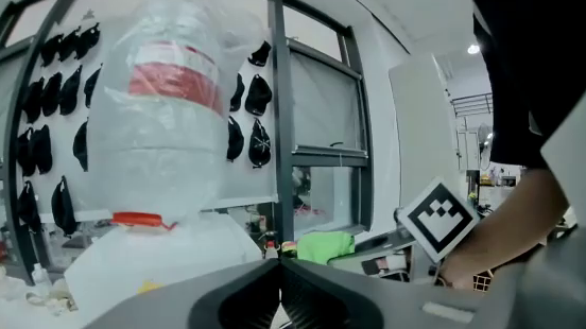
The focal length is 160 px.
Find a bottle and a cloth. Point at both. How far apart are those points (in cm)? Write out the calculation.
Bottle: at (272, 253), depth ~ 77.7 cm
Cloth: at (316, 247), depth ~ 23.3 cm
Gap in the image plane ~ 28.4 cm
Depth gap = 77.7 - 23.3 = 54.4 cm
Straight-line distance = sqrt(gap in the image plane**2 + depth gap**2) = sqrt(28.4**2 + 54.4**2) = 61.4 cm
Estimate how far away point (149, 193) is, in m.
0.185
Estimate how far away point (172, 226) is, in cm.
23.3
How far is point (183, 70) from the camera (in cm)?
19.2
